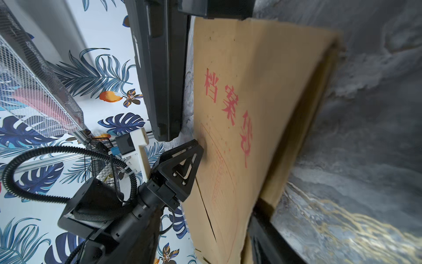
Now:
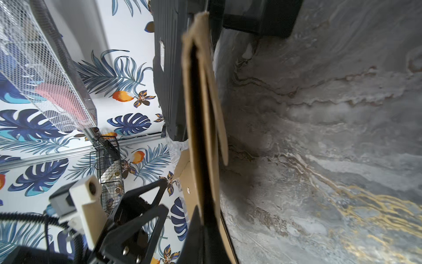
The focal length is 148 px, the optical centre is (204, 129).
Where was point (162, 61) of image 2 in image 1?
[139, 57]
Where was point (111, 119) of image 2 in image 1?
[101, 121]
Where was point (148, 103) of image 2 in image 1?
[139, 102]
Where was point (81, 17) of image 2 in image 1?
[50, 15]
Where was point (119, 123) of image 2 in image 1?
[110, 124]
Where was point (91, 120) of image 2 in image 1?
[76, 123]
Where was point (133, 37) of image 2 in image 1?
[112, 33]
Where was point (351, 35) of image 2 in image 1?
[315, 8]
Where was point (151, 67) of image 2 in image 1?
[135, 65]
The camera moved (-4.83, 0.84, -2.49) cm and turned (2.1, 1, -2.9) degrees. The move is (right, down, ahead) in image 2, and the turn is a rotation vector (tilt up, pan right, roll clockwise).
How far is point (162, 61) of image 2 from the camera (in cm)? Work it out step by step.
Match in image 1: (139, 57)
Lens distortion: small, but non-square pixels can throw off triangulation
Estimated depth ≈ 39.8 cm
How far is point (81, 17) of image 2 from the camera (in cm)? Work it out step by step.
Match in image 1: (50, 15)
Lens distortion: small, but non-square pixels can throw off triangulation
Estimated depth ≈ 40.6 cm
